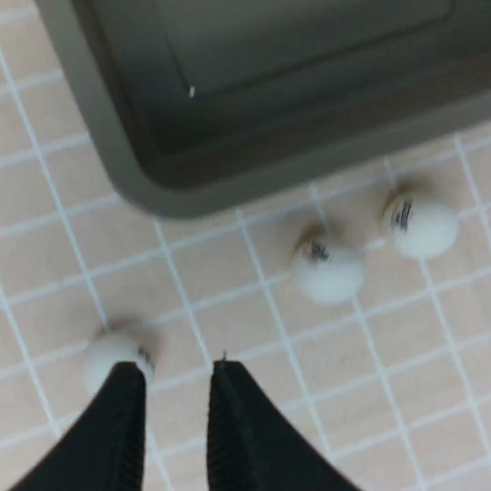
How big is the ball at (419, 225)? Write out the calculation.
Actual size ≈ 3.5 cm
Opposite edges: (409, 257), (429, 196)
Apparent size = √((429 − 409)² + (257 − 196)²) = 64 px
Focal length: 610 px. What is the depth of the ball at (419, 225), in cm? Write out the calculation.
Depth = focal length × actual size / apparent size = 610 × 3.5 / 64 = 33.4 cm
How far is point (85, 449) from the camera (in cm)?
8.3
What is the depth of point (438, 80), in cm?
36.6
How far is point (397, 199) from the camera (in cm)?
35.2
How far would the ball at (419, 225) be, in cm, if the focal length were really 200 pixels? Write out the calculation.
Depth = focal length × actual size / apparent size = 200 × 3.5 / 64 = 10.9 cm
